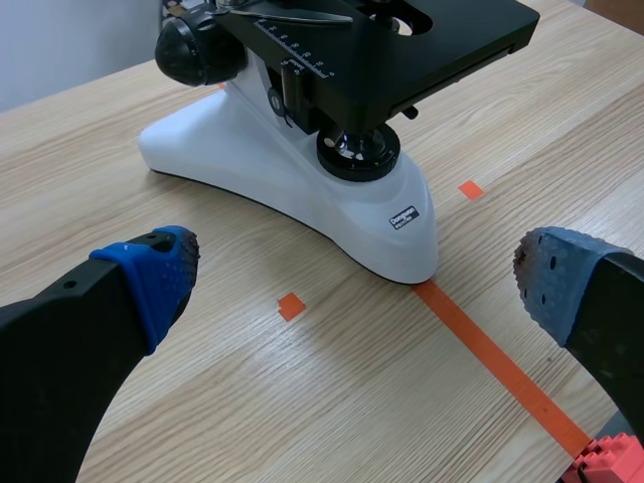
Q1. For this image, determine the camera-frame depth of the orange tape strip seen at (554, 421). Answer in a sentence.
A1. The orange tape strip seen at (554, 421) lies at roughly 10.9 inches from the camera.

